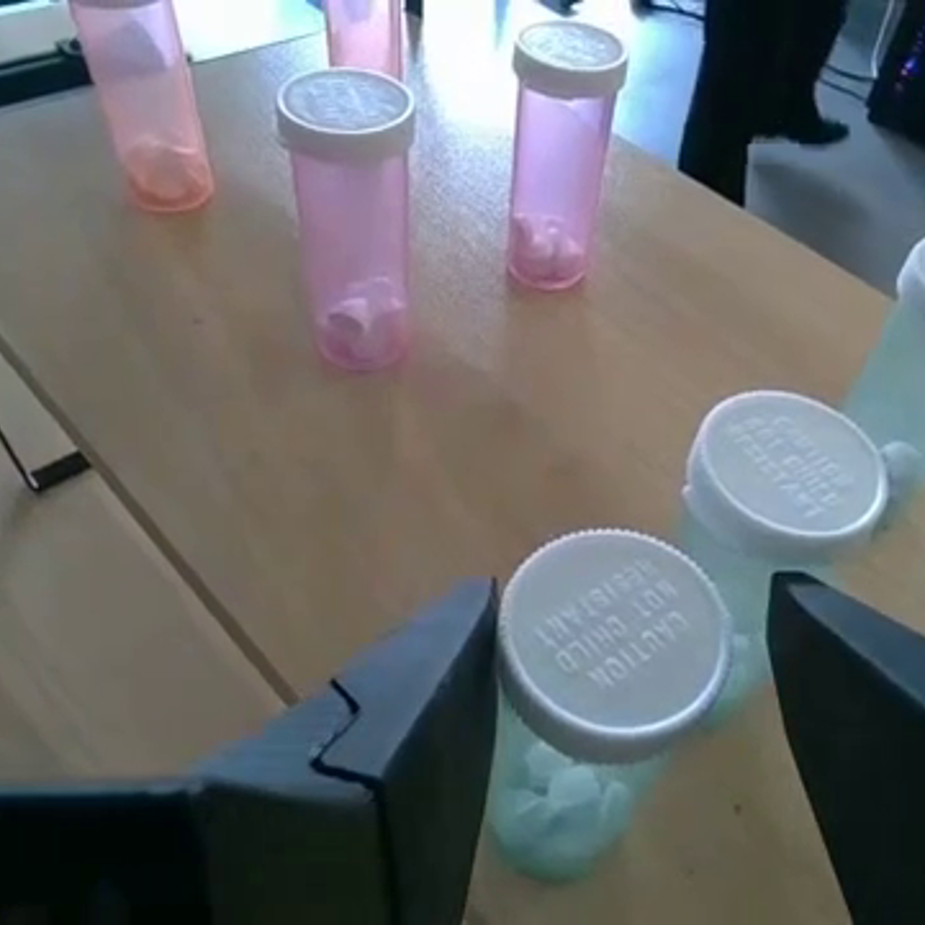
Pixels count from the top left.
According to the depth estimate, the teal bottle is 0.088 metres from the camera.
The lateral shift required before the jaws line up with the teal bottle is 0.007 metres to the left.
